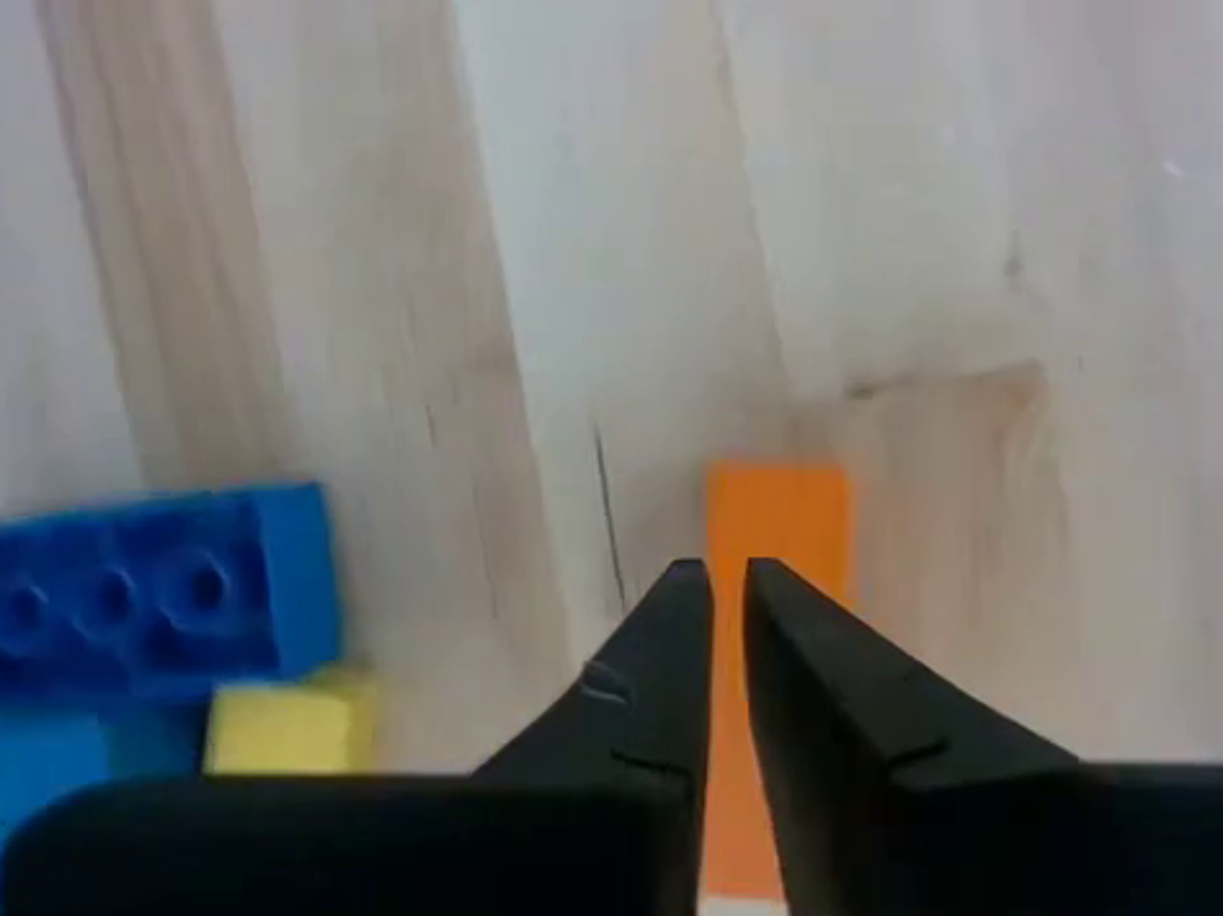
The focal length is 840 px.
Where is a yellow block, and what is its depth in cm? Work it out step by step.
Position in the image: (292, 731)
Edge pixels: (209, 721), (377, 718)
Span in the image = sqrt((377 - 209)^2 + (721 - 718)^2) = 168 px
True span ≈ 2.7 cm
Distance = focal length * true span / span in the image = 840 * 2.7 / 168 = 13.5 cm
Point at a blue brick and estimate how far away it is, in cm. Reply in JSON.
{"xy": [119, 594], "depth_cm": 13.5}
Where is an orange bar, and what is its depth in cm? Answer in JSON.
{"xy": [783, 519], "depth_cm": 14.3}
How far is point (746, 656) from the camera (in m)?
0.098
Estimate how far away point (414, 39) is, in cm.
14.9
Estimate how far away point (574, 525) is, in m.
0.150
